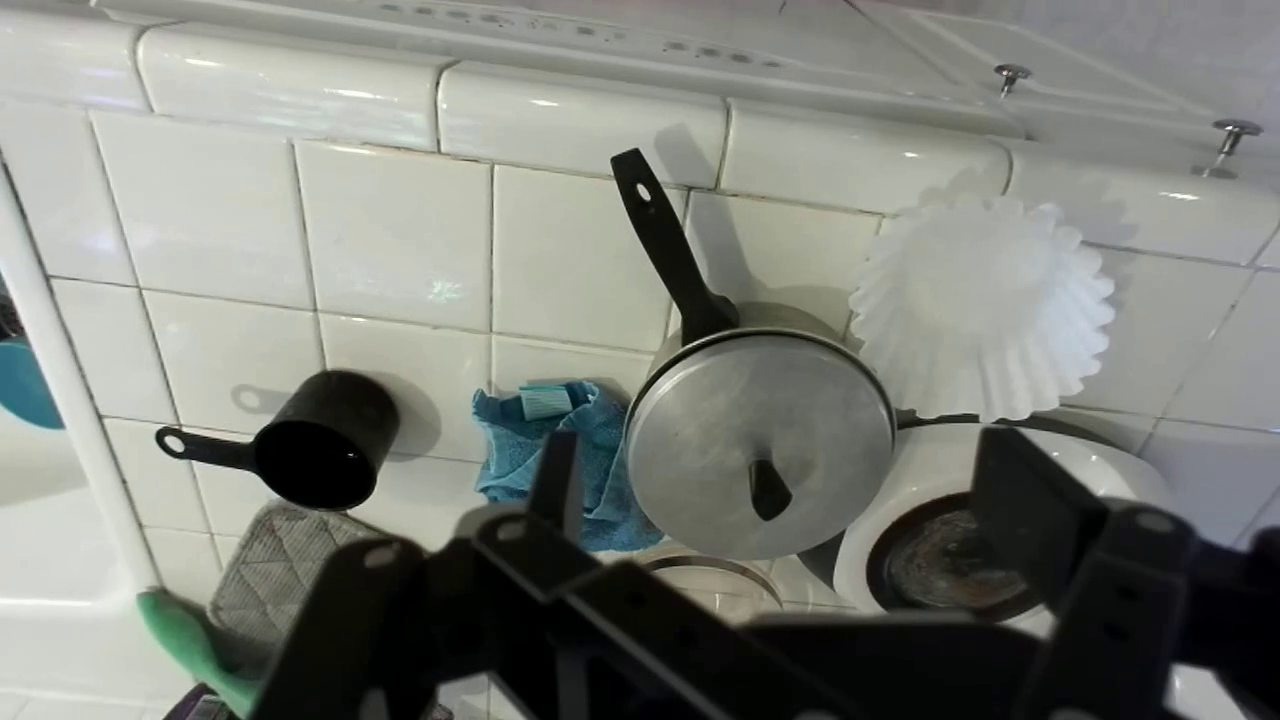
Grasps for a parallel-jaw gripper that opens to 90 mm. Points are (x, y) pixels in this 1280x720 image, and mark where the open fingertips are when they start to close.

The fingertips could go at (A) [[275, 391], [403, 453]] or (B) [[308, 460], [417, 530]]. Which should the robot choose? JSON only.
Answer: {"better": "A", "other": "finger_hits_object"}

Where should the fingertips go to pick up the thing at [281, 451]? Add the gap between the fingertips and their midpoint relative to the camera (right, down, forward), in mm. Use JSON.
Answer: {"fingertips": [[271, 398], [385, 477]], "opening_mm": 89, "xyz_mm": [-208, 49, 484]}

